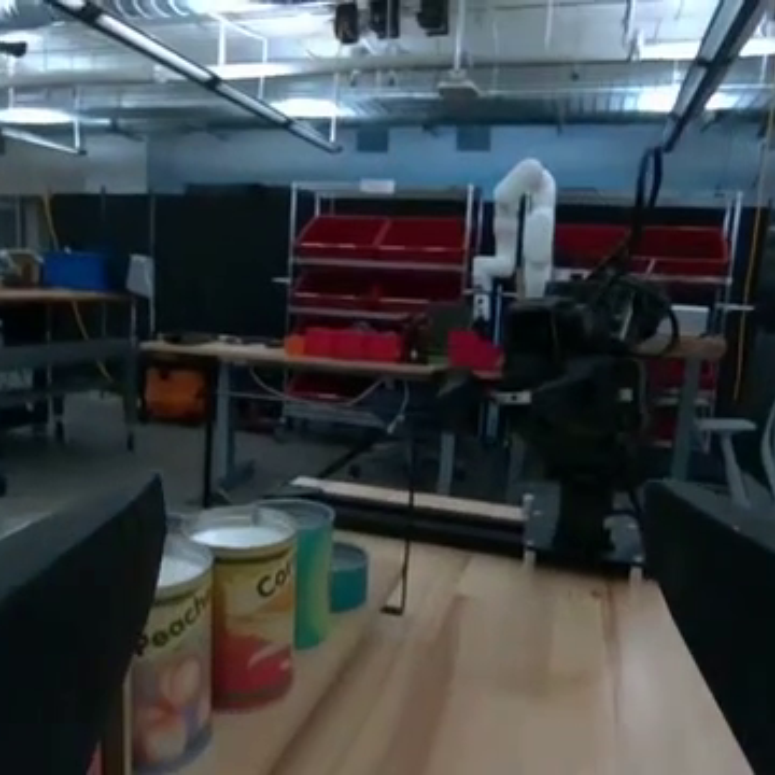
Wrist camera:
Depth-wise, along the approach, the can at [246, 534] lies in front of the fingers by 9.8 inches.
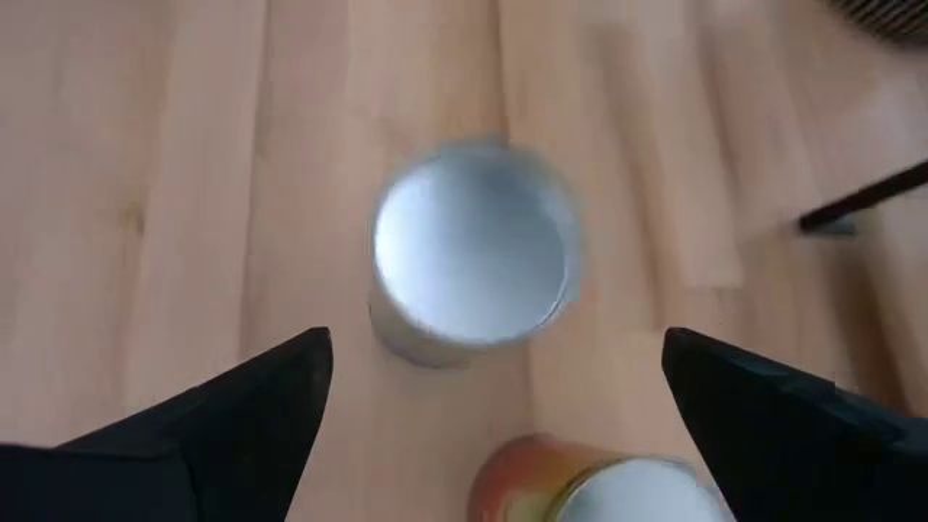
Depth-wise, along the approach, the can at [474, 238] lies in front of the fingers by 1.5 inches.
